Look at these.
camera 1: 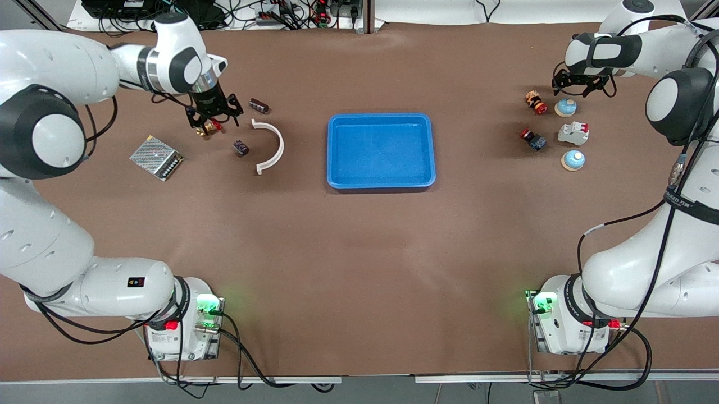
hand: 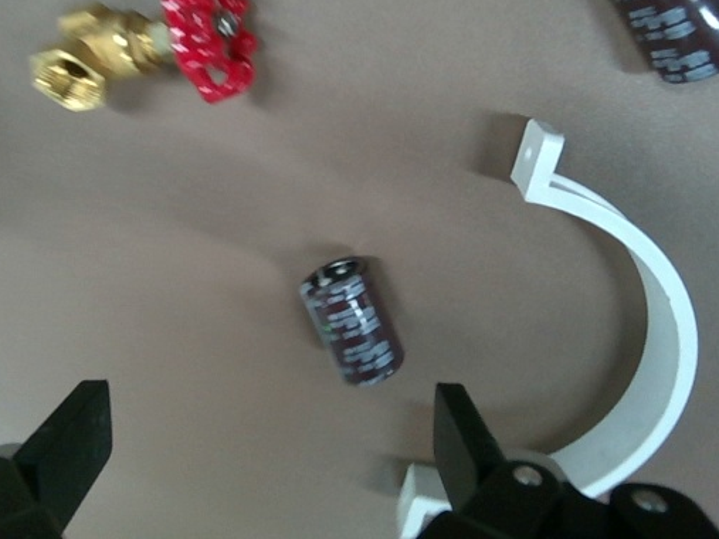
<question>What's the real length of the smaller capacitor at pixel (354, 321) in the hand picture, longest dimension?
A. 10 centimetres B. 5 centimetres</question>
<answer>B.</answer>
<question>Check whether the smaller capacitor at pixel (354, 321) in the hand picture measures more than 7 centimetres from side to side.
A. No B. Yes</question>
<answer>A.</answer>
